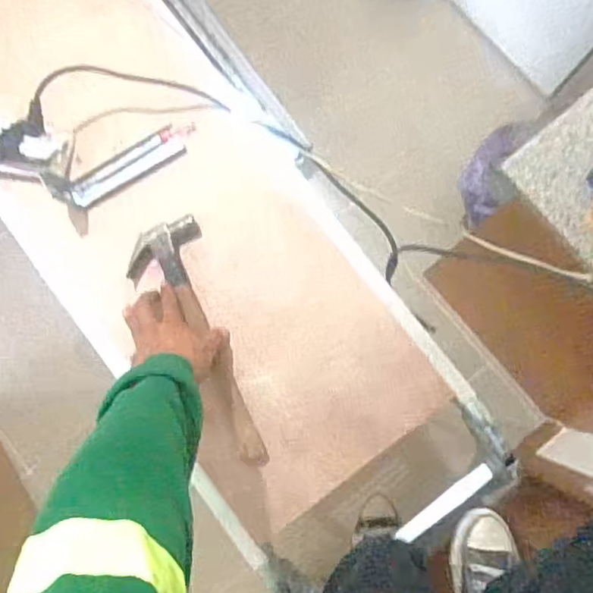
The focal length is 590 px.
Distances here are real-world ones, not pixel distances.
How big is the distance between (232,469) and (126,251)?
1.024 ft

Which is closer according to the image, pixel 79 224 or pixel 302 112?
pixel 79 224

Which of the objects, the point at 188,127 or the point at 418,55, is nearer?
the point at 188,127

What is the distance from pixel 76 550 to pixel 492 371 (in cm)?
148.7

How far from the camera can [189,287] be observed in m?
0.751

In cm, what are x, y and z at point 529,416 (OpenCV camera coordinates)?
(63.3, 32.6, 160.4)

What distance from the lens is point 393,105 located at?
194.5 cm

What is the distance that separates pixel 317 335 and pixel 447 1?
4.575 feet

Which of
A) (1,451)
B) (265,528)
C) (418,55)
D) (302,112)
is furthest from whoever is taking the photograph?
(302,112)

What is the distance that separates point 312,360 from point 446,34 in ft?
4.655

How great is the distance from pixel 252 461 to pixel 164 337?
19.4cm

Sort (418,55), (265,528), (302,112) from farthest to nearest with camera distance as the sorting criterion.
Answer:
(302,112), (418,55), (265,528)

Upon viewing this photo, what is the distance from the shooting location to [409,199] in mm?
2038

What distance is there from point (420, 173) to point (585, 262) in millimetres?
1203

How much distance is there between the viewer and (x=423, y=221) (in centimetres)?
205.0

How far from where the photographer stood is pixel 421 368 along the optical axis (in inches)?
28.67

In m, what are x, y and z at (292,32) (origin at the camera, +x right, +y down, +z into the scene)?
(-0.013, -0.842, 1.883)

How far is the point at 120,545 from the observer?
31.3cm

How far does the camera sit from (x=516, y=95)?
69.60 inches

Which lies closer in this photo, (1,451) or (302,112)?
(1,451)

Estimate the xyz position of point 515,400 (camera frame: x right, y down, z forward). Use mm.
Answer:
(598, 285, 1615)

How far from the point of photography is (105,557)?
302 millimetres

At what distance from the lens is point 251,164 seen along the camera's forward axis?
0.758 metres
